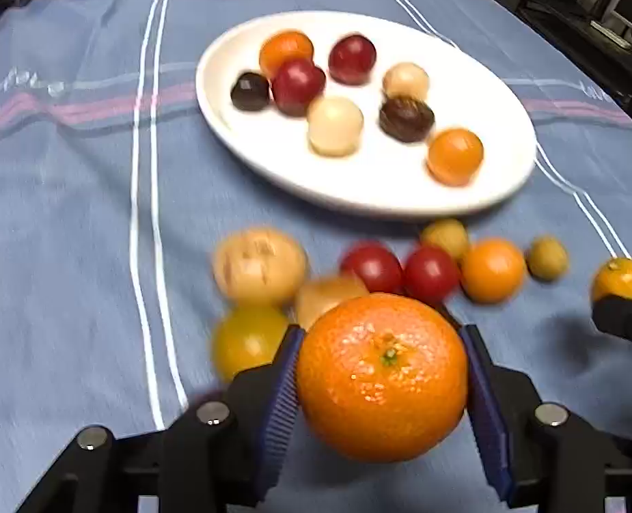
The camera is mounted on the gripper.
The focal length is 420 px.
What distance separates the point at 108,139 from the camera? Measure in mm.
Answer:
262 mm
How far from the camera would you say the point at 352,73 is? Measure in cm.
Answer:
31.2 cm
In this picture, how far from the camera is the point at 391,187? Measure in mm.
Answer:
260 mm
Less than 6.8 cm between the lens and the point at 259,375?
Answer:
no
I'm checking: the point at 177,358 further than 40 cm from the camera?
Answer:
no
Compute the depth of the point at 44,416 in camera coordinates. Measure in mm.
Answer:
151 mm
